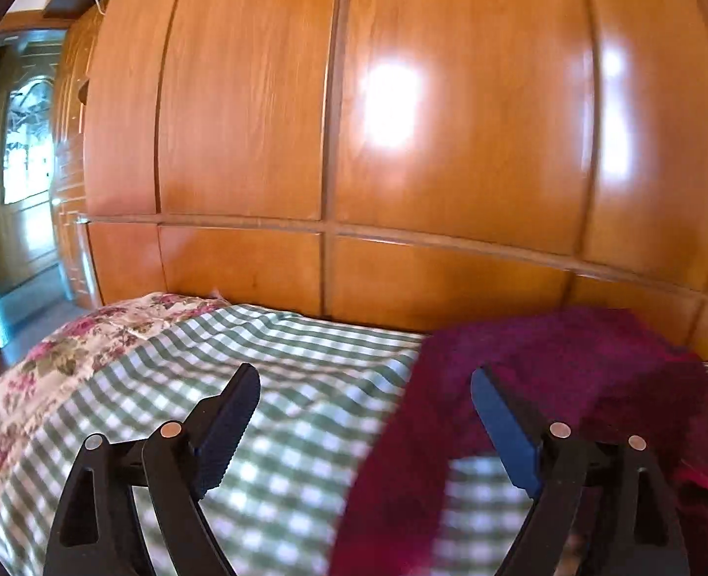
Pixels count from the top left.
the green-and-white checked bedspread at (x=288, y=378) distance from lens: 339 millimeters
Euclidean the green-and-white checked bedspread at (x=288, y=378)–the dark red patterned knit garment at (x=553, y=378): 296 millimeters
how much farther the spot at (x=165, y=176) is than the dark red patterned knit garment at (x=553, y=378): 229 millimeters
the spot at (x=577, y=470)/the spot at (x=544, y=112) closer to camera: The spot at (x=577, y=470)
spatial distance the spot at (x=544, y=112) to the spot at (x=456, y=510): 486 millimeters
